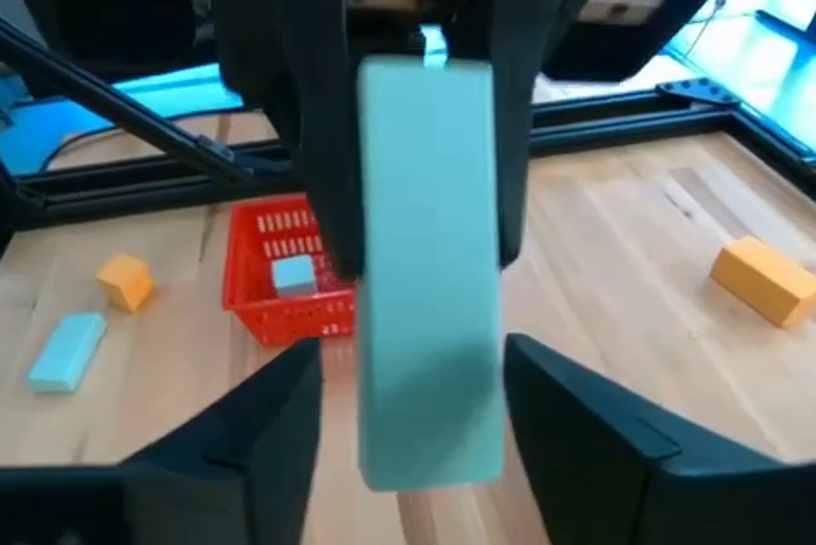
The orange block seen at column 771, row 282 less wide than 20 mm? Format: JSON Answer: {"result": false}
Find the real distance, not the image one, between the orange block seen at column 771, row 282 and the small teal block seen at column 58, row 370. (in millimetres) Format: JSON Answer: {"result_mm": 503}
In the real world, how wide is the small teal block seen at column 58, row 370? (in millimetres) Format: JSON Answer: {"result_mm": 34}
how long is the small teal block seen at column 58, row 370
(in millimetres) Format: JSON Answer: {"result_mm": 64}
